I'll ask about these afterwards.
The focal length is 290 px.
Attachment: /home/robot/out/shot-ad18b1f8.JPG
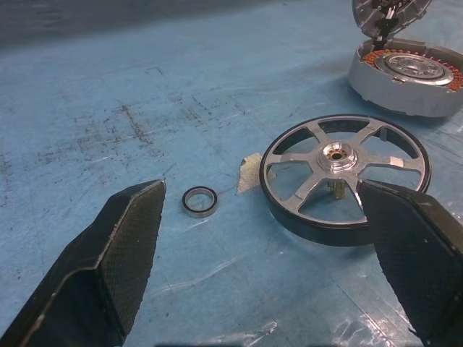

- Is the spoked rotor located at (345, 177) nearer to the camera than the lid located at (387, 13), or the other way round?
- The spoked rotor is closer.
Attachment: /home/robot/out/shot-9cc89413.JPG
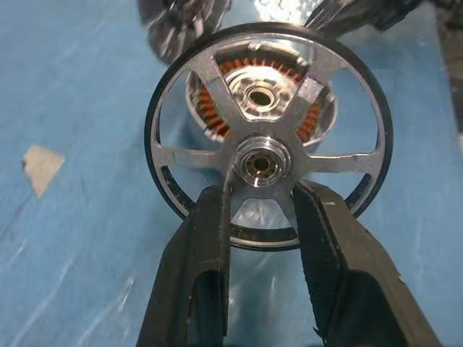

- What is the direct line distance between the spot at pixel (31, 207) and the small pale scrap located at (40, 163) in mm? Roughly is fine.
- Approximately 29 millimetres.
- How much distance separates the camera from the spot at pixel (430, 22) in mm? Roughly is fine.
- 315 millimetres, roughly.
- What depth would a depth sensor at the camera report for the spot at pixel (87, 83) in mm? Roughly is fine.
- About 205 millimetres.
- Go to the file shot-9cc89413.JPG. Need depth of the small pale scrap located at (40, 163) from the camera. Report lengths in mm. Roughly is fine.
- 171 millimetres from the camera.
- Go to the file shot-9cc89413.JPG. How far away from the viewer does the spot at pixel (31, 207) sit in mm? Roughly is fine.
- About 158 millimetres.
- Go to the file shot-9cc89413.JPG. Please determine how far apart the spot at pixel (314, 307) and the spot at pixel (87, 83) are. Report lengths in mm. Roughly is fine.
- Somewhere around 209 millimetres.
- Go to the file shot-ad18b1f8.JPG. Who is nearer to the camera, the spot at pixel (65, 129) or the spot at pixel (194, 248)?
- The spot at pixel (194, 248), it seems.
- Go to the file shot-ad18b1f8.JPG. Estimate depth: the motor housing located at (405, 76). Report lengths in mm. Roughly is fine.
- The camera is 212 millimetres from the motor housing located at (405, 76).
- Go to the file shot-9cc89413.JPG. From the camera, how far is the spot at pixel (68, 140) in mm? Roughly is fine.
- That's 181 millimetres.
